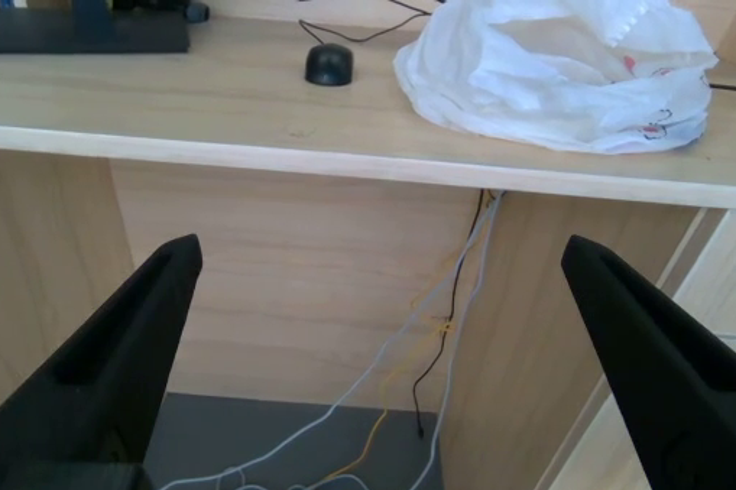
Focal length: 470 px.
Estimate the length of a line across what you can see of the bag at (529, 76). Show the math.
True span ≈ 27.9 cm
Endpoints: (398, 76), (704, 76)
Span in pixels = 704 - 398 = 306 px
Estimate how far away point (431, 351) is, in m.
1.111
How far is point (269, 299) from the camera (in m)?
1.076
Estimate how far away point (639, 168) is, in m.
0.380
